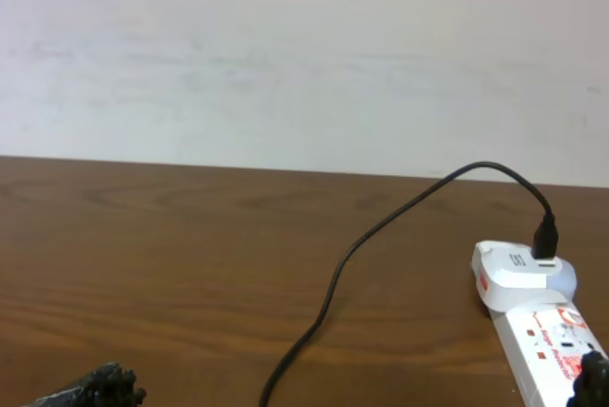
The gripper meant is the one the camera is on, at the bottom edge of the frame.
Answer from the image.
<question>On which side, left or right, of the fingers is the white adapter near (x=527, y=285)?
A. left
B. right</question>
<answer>B</answer>
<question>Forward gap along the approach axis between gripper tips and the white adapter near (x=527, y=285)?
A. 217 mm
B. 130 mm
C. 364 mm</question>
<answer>A</answer>
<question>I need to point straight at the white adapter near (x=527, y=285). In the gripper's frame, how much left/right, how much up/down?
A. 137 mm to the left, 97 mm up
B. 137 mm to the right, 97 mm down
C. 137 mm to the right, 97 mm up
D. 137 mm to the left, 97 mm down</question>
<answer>B</answer>
